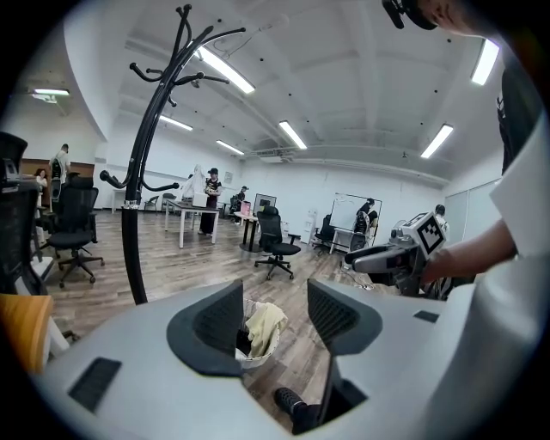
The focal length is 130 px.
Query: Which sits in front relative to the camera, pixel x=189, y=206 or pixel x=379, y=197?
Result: pixel x=189, y=206
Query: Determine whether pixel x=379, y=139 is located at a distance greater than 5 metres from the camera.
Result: nope
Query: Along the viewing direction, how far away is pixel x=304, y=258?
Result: 2.84 metres
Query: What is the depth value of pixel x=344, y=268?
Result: 2.58 metres
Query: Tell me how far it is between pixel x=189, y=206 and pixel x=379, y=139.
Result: 5.13 metres
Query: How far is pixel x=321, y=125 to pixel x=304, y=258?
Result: 3.63 metres
